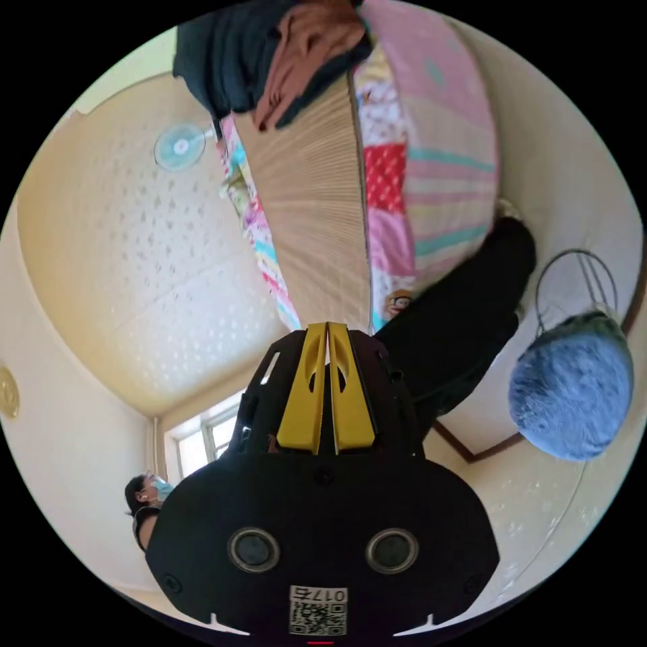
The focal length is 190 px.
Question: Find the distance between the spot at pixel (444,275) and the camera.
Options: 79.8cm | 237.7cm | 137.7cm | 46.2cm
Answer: 46.2cm

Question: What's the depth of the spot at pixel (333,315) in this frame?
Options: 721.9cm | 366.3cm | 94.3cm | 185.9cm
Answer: 94.3cm

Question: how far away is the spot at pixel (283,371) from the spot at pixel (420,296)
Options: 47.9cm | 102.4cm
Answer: 47.9cm

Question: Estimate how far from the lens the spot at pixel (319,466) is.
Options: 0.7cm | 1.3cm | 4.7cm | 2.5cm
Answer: 4.7cm

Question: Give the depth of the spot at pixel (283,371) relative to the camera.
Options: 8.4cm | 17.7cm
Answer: 8.4cm

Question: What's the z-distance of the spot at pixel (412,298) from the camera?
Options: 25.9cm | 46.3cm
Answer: 46.3cm

